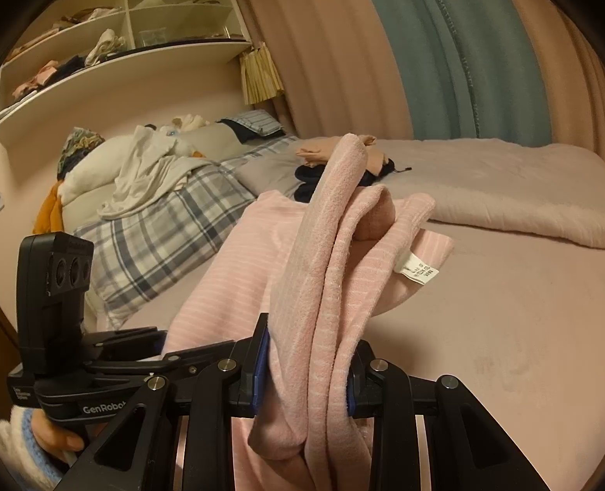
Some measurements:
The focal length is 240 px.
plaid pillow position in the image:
(155, 242)
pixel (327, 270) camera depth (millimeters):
85
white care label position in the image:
(413, 270)
